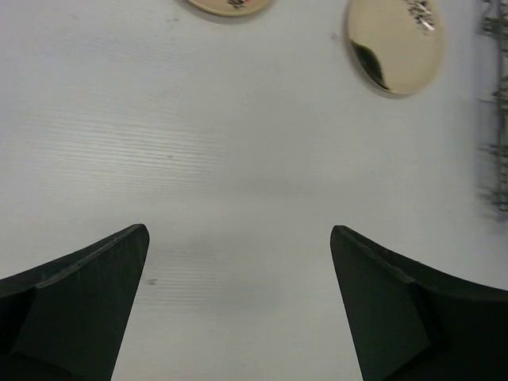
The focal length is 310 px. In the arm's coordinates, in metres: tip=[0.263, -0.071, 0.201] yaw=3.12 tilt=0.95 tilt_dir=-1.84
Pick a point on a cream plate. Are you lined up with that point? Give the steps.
Cream plate: at (395, 36)
Going straight down, the gripper lands at: (187, 215)
Error right in the image ≈ 0.265 m
Error up in the image ≈ 0.236 m
Image right, in the arm's axes = (cos(yaw), sin(yaw)) = (cos(3.12), sin(3.12)) = (-1.000, 0.022)
Image up, in the arm's axes = (-sin(yaw), cos(yaw)) = (-0.022, -1.000)
Move = error right × image right + error up × image up = 0.265 × (-1.000, 0.022) + 0.236 × (-0.022, -1.000) = (-0.270, -0.230) m
New position = tip + move = (0.263, -0.071) + (-0.270, -0.230) = (-0.007, -0.301) m
Distance to move = √((-0.270)² + (-0.230)²) = 0.355 m
Lined up (within 0.02 m)? 0.355 ≥ 0.02, so no
